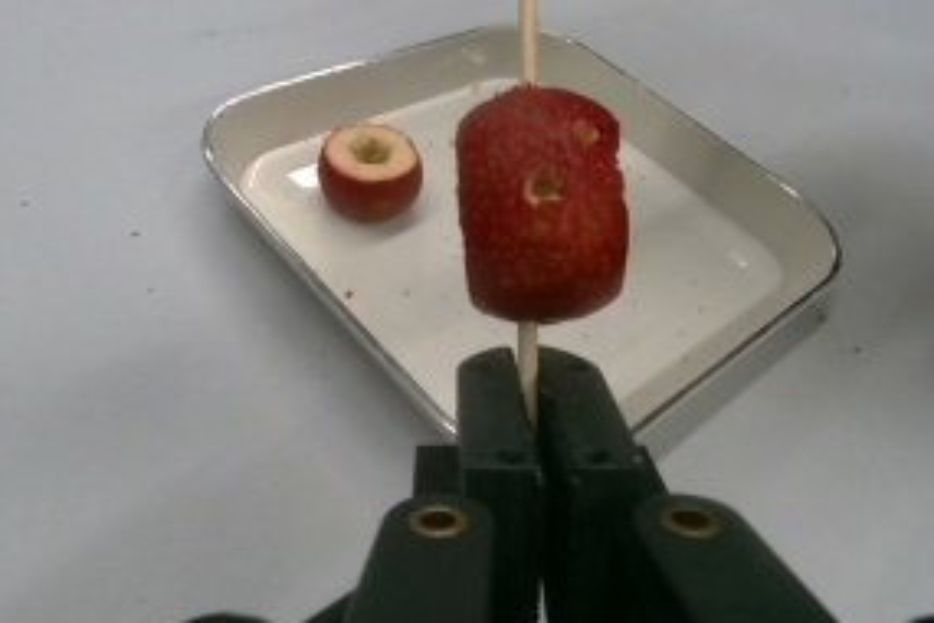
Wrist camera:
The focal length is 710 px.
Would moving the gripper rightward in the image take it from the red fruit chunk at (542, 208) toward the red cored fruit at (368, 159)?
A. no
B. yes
A.
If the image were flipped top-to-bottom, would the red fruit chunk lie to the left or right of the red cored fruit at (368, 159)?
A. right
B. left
A.
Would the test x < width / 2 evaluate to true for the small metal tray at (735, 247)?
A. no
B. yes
A.
